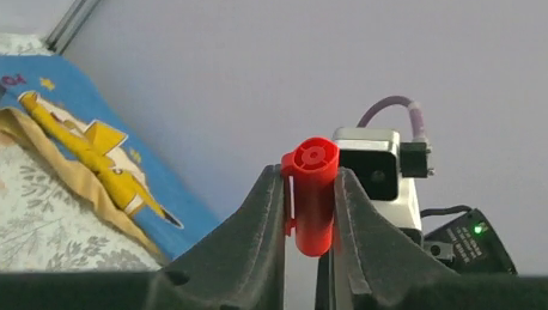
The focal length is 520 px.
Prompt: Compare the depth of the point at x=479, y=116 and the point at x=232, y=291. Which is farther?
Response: the point at x=479, y=116

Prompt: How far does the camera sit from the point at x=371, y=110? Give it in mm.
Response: ~790 mm

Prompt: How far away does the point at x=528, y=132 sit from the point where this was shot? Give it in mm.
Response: ~717 mm

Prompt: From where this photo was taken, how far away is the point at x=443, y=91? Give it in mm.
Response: ~756 mm

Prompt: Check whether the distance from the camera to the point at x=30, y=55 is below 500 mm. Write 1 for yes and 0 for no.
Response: 0

